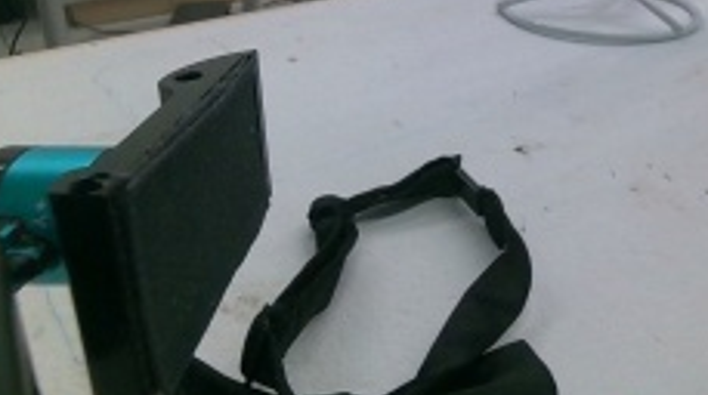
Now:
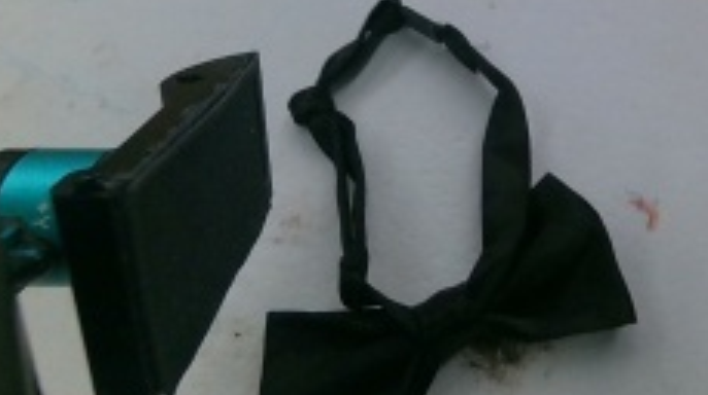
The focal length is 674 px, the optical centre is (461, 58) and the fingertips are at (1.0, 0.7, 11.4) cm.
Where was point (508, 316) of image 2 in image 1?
out of view
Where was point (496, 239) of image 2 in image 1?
[428, 369]
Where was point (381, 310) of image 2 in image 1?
out of view
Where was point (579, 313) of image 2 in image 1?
out of view
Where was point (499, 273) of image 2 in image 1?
[411, 393]
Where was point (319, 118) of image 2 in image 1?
[330, 219]
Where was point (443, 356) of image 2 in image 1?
out of view
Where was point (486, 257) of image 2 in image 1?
[409, 384]
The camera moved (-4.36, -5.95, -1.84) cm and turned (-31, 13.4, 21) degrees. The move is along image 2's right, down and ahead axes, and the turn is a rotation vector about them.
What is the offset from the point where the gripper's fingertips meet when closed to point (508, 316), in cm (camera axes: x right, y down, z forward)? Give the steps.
Same point in image 1: out of view, so can't triangulate
Depth by eye ≈ 17.4 cm
Right of the camera = (x - centre x) * depth / focal length = (508 - 461) * 17.4 / 674 = 1.2 cm
Down from the camera = (y - centre y) * depth / focal length = (316 - 58) * 17.4 / 674 = 6.7 cm
Offset = (right, down, depth) - fingertips = (1.2, 6.7, 17.4) - (1.0, 0.7, 11.4) = (0.2, 6.0, 6.0) cm
Is that point where the fingertips would close? no
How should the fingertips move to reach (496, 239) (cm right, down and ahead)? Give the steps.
Same point in image 1: (428, 369)
Lens distortion: small
Corrected for the turn = (428, 369) rotated by (31, -13.4, -21) degrees = (319, 13)
Shift in y = 13 - 239 = -226 px
Pixels from centre = 13 - 58 = -45 px
Depth = (focal length * move down - pixels from centre * move ahead) / shift = (674 * (-5.95) - (-45) * (-1.84)) / (-226) = (-4010.3 - 82.8) / (-226) = -4093.1 / (-226) = 18.1 cm
Right of the camera = (x - centre x) * depth / focal length = (496 - 461) * 18.1 / 674 = 0.9 cm
Down from the camera = (y - centre y) * depth / focal length = (239 - 58) * 18.1 / 674 = 4.9 cm
Offset = (right, down, depth) - fingertips = (0.9, 4.9, 18.1) - (1.0, 0.7, 11.4) = (-0.1, 4.2, 6.7) cm
Is that point where the fingertips would close? no
